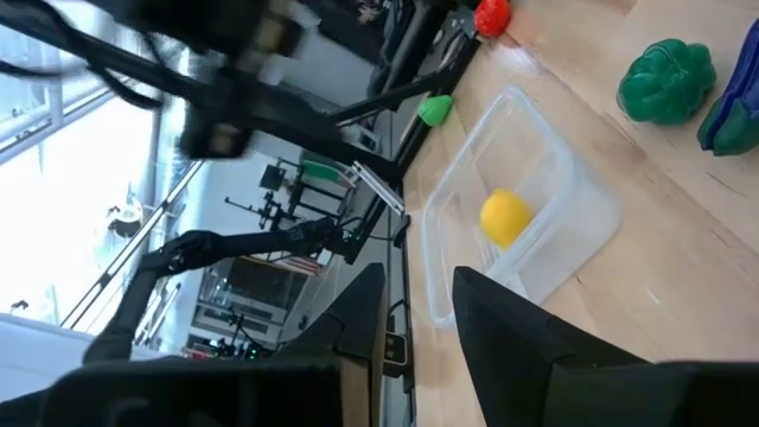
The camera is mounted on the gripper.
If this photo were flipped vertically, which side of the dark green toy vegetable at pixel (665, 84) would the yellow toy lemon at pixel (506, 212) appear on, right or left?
left

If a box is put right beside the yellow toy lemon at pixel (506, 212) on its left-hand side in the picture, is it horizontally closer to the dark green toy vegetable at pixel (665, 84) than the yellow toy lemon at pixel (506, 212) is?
no

